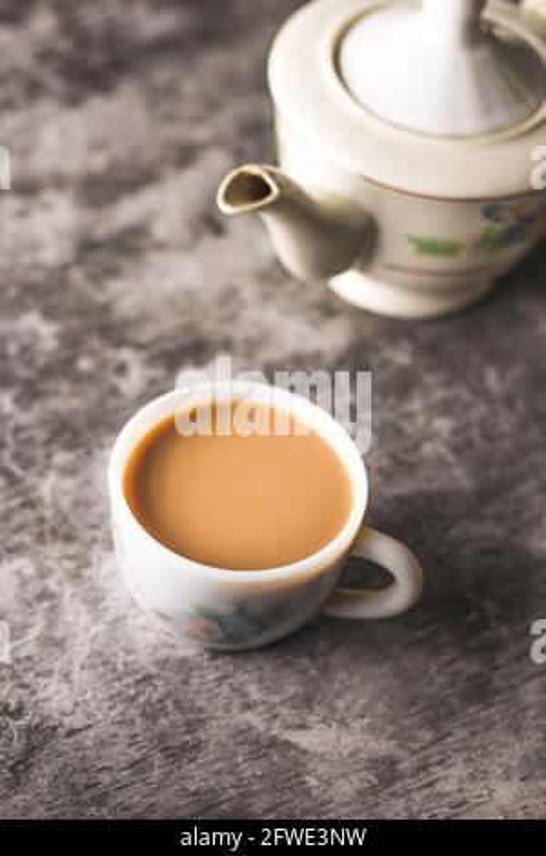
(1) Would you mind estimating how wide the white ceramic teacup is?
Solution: 83 millimetres
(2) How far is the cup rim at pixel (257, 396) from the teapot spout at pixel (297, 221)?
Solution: 72 millimetres
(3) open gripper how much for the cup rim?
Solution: 84 millimetres
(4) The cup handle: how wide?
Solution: 29 millimetres
